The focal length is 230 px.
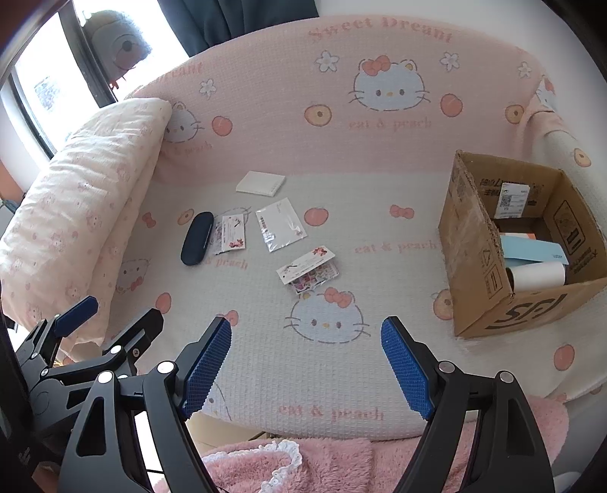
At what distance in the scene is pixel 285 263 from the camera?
478 millimetres

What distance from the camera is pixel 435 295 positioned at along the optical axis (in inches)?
14.65

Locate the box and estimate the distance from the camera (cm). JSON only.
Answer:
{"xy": [478, 266], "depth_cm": 24.3}

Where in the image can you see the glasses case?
[196,238]

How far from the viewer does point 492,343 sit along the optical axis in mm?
289

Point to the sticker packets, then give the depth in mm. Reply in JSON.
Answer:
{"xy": [309, 270], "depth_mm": 429}

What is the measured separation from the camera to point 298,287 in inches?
17.39

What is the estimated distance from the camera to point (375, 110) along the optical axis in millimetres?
481

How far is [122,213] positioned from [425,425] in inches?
29.63

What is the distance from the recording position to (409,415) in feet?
0.90

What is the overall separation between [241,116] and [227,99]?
68 mm

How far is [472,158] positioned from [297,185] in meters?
0.43

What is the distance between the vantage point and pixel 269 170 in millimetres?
639

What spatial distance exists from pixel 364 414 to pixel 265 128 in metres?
0.68

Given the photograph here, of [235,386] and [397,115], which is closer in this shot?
[235,386]

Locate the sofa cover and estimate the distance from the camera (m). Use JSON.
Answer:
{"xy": [379, 152], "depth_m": 0.543}

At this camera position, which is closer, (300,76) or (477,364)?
(477,364)

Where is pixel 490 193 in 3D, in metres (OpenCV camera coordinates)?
(0.337, -0.114, 0.315)

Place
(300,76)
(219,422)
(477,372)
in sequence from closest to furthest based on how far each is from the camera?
(477,372), (219,422), (300,76)

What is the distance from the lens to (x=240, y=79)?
1.491ft

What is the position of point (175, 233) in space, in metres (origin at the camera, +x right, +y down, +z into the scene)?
(-0.377, -0.066, 0.604)
